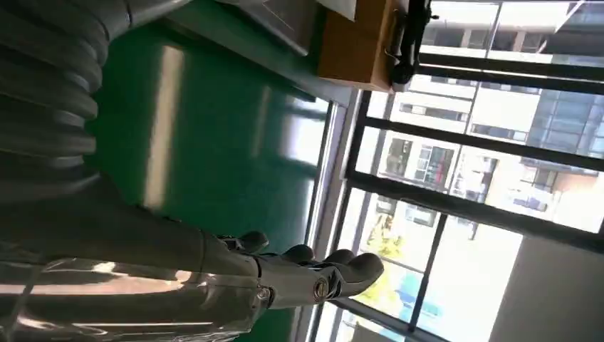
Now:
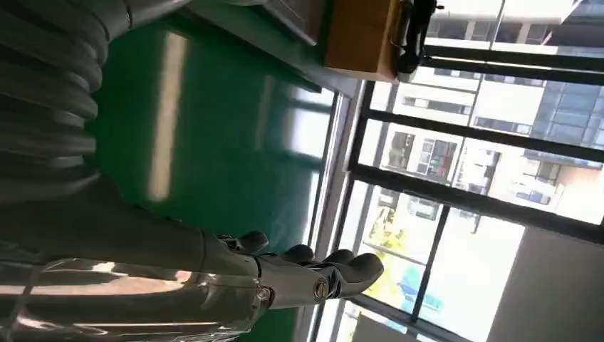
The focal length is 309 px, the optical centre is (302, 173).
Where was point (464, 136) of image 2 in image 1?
[461, 143]
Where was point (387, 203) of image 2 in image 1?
[384, 209]
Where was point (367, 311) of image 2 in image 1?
[364, 320]
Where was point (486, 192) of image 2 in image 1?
[484, 199]
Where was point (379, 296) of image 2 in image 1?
[376, 305]
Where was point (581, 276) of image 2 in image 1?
[579, 284]
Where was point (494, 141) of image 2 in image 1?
[491, 148]
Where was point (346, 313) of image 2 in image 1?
[343, 322]
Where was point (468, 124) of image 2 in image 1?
[465, 131]
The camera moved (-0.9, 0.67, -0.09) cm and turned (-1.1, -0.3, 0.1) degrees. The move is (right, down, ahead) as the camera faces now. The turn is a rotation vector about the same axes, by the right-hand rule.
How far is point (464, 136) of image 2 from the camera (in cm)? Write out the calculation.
Match in image 1: (461, 143)
Lens distortion: small
Corrected for the turn = (461, 143) rotated by (1.1, 0.3, -0.1) degrees = (463, 137)
Parallax in x = 463 − 464 = -1 px, too small to triangulate
Depth by eye ≈ 272.5 cm
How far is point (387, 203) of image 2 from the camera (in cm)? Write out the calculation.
Match in image 1: (384, 209)
Lens distortion: small
Corrected for the turn = (384, 209) rotated by (1.1, 0.3, -0.1) degrees = (386, 203)
Parallax in x = 386 − 387 = -1 px, too small to triangulate
Depth by eye ≈ 302.8 cm
